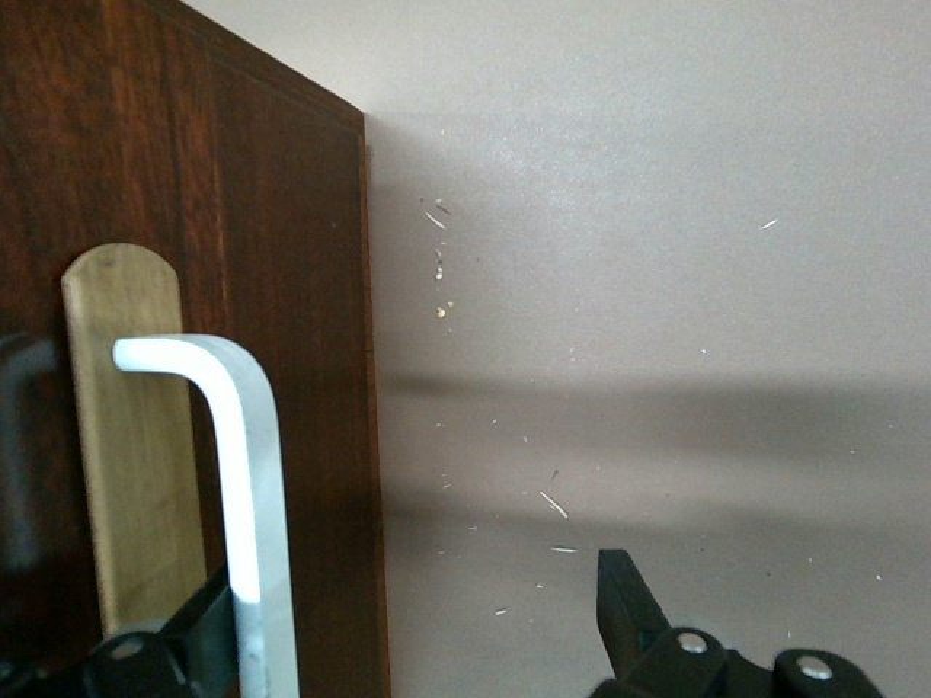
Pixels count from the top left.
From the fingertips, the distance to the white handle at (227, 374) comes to eighty-five millimetres.
